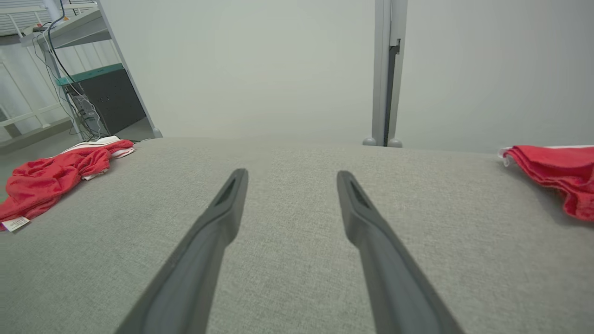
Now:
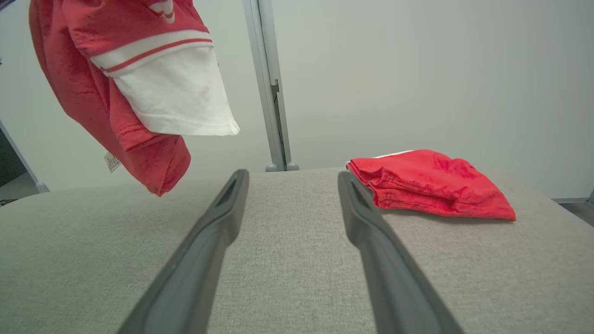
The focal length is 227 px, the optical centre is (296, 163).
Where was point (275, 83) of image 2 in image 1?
[396, 44]
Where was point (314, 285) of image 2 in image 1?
[494, 300]
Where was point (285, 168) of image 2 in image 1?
[385, 143]
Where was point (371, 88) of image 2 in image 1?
[526, 55]
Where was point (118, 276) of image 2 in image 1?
[249, 230]
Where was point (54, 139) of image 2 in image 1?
[171, 90]
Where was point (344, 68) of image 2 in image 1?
[494, 26]
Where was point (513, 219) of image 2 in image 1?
out of view
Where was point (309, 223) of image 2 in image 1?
[465, 217]
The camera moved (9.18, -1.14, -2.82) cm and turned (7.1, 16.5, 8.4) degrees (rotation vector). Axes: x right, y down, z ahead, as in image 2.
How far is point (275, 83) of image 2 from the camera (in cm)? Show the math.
In image 1: (396, 44)
Lens distortion: small
Corrected for the turn = (396, 44) rotated by (-7.1, -16.5, -8.4) degrees = (308, 77)
Parallax in x = 308 - 275 = 33 px
Pixels from centre = 308 - 296 = 12 px
Depth = (focal length * move right - pixels from centre * move ahead) / parallax = (227 * 9.18 - 12 * (-2.82)) / 33 = (2083.86 - (-33.84)) / 33 = 2117.7 / 33 = 64.2 cm
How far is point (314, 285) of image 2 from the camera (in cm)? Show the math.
In image 1: (494, 300)
Lens distortion: too large to triangulate
Depth ~ 20.8 cm
